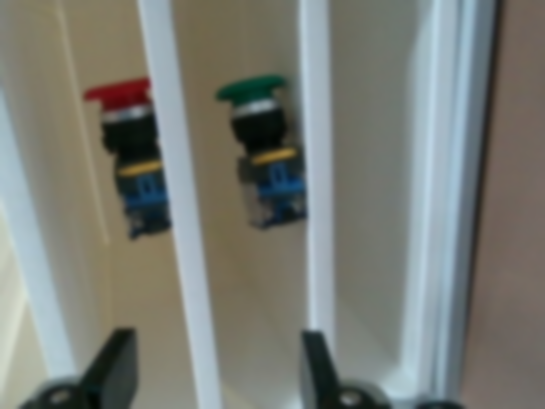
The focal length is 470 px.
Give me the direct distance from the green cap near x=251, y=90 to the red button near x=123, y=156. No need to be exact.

72 mm

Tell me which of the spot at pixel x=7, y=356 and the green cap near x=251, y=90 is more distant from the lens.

the spot at pixel x=7, y=356

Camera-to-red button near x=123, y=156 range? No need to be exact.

228 mm

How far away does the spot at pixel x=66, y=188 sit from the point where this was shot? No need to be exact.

240 mm

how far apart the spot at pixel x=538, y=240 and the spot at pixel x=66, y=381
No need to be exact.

205 mm

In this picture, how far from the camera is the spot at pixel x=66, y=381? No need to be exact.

120 mm

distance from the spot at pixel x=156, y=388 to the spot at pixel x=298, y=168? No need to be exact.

157 mm

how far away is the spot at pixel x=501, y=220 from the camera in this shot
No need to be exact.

242 mm

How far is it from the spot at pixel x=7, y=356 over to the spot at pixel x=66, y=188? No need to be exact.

161 mm

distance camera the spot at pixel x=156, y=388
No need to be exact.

279 mm

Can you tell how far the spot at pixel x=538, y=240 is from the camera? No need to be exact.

222 mm

